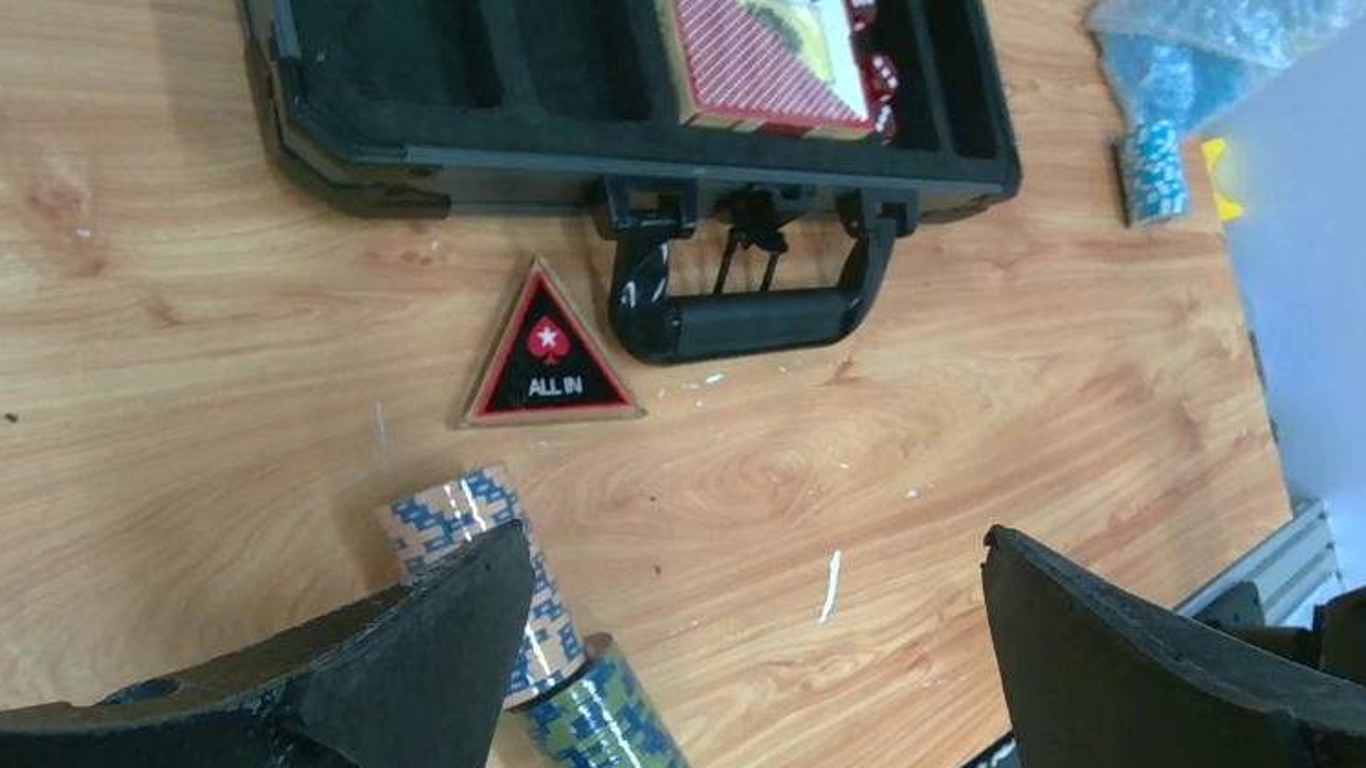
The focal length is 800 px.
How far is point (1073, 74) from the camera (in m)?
0.566
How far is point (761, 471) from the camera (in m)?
0.342
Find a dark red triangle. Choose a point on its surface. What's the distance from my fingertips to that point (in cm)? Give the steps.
Where the fingertips would meet: at (756, 540), depth ~ 14.9 cm
Dark red triangle: at (552, 380), depth ~ 28.1 cm
Ahead = object depth - fingertip depth = 28.1 - 14.9 = 13.2 cm
Right of the fingertips ~ -7.4 cm
Down from the fingertips ~ -4.1 cm
Distance = sqrt(ahead**2 + right**2 + down**2) = sqrt(13.2**2 + (-7.4)**2 + (-4.1)**2) = 15.7 cm
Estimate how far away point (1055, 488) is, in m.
0.477
